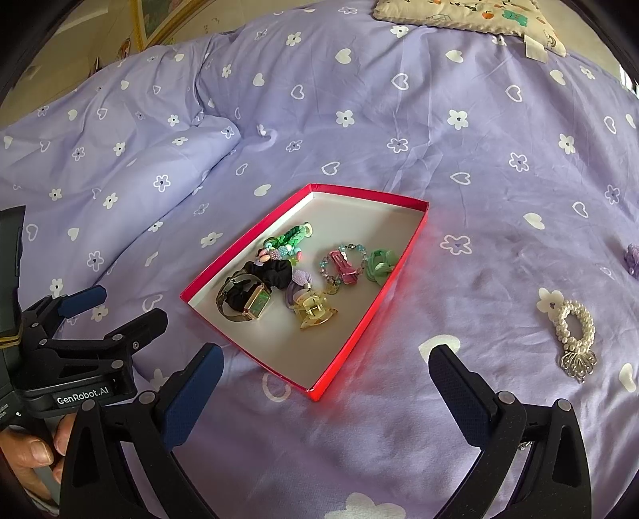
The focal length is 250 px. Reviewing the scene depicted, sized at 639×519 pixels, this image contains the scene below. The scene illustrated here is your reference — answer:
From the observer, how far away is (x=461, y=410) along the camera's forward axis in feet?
0.23

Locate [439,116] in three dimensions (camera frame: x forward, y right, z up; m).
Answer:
(0.364, 0.222, 0.301)

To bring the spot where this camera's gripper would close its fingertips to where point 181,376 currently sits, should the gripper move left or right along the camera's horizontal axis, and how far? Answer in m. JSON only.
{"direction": "left", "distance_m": 0.053}

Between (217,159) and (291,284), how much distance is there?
52.8cm

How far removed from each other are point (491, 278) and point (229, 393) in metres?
0.29

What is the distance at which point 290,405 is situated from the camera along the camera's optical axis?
178 mm

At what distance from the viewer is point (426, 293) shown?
233mm

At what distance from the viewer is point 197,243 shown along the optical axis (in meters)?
0.39

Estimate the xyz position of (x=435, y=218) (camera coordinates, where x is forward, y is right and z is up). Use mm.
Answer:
(315, 158, 77)

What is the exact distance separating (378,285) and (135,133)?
793 mm

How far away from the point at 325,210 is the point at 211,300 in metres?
0.22

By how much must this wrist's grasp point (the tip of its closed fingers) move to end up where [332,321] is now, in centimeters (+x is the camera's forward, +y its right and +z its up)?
(10.8, 0.8, -0.9)

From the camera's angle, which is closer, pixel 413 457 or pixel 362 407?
pixel 413 457

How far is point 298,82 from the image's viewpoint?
1.451 feet

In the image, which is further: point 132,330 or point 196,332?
point 196,332

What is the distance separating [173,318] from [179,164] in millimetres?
436

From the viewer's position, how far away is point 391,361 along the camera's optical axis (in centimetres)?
18.7

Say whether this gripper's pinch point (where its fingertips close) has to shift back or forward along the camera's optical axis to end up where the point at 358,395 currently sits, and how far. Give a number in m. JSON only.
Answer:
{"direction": "forward", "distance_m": 0.042}

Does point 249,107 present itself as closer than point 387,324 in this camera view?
No

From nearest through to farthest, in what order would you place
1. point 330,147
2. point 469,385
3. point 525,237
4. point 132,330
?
point 469,385 → point 132,330 → point 525,237 → point 330,147

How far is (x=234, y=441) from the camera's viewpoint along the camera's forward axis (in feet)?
0.50

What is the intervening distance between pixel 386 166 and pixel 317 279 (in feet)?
0.88

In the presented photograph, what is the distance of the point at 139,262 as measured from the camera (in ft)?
1.28

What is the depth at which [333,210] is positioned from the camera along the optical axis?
1.256 feet

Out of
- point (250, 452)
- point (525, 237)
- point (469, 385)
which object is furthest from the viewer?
point (525, 237)

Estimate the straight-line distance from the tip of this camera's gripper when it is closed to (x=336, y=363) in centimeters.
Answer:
6.1

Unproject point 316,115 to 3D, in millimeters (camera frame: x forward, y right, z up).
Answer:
(484, -15, 365)
